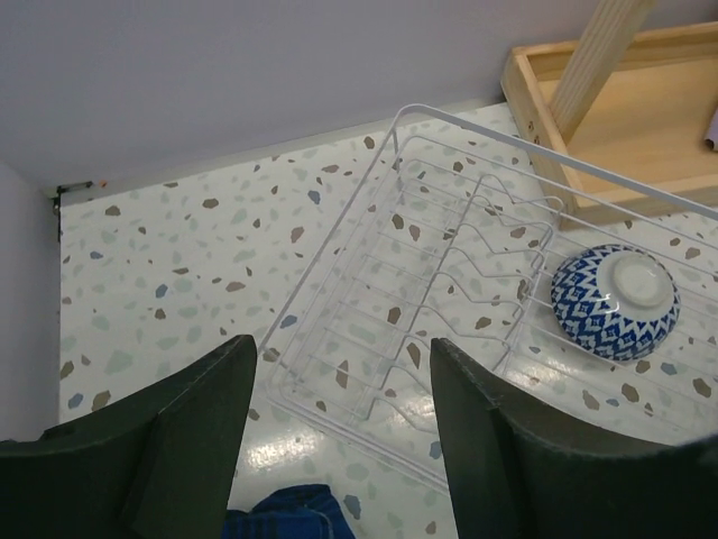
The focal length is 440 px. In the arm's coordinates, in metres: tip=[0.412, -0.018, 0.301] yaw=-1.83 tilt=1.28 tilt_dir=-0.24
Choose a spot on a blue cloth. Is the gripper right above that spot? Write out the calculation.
Blue cloth: at (305, 511)
Spot straight below the gripper: (370, 431)
Error right in the image ≈ -0.047 m
Error up in the image ≈ -0.063 m
Image right, in the arm's axes = (cos(yaw), sin(yaw)) = (cos(-1.83), sin(-1.83)) = (-0.256, -0.967)
Image up, in the arm's axes = (-sin(yaw), cos(yaw)) = (0.967, -0.256)
Move = error right * image right + error up * image up = -0.047 * (-0.256, -0.967) + (-0.063) * (0.967, -0.256) = (-0.049, 0.062) m
Target = tip + move = (0.412, -0.018) + (-0.049, 0.062) = (0.363, 0.044) m
Distance to move = sqrt((-0.049)^2 + 0.062^2) = 0.079 m
Lined up (within 0.02 m)? 0.079 >= 0.02, so no
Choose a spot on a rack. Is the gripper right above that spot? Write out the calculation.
Rack: at (444, 229)
Spot straight below the gripper: (370, 431)
Error right in the image ≈ 0.086 m
Error up in the image ≈ 0.215 m
Image right, in the arm's axes = (cos(yaw), sin(yaw)) = (cos(-1.83), sin(-1.83)) = (-0.256, -0.967)
Image up, in the arm's axes = (-sin(yaw), cos(yaw)) = (0.967, -0.256)
Move = error right * image right + error up * image up = 0.086 * (-0.256, -0.967) + 0.215 * (0.967, -0.256) = (0.186, -0.138) m
Target = tip + move = (0.412, -0.018) + (0.186, -0.138) = (0.598, -0.156) m
Distance to move = sqrt(0.186^2 + (-0.138)^2) = 0.232 m
Lined up (within 0.02 m)? 0.232 >= 0.02, so no
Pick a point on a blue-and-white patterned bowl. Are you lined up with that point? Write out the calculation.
Blue-and-white patterned bowl: at (614, 297)
Spot straight below the gripper: (370, 431)
Error right in the image ≈ 0.217 m
Error up in the image ≈ 0.102 m
Image right, in the arm's axes = (cos(yaw), sin(yaw)) = (cos(-1.83), sin(-1.83)) = (-0.256, -0.967)
Image up, in the arm's axes = (-sin(yaw), cos(yaw)) = (0.967, -0.256)
Move = error right * image right + error up * image up = 0.217 * (-0.256, -0.967) + 0.102 * (0.967, -0.256) = (0.043, -0.236) m
Target = tip + move = (0.412, -0.018) + (0.043, -0.236) = (0.455, -0.254) m
Distance to move = sqrt(0.043^2 + (-0.236)^2) = 0.240 m
Lined up (within 0.02 m)? 0.240 >= 0.02, so no
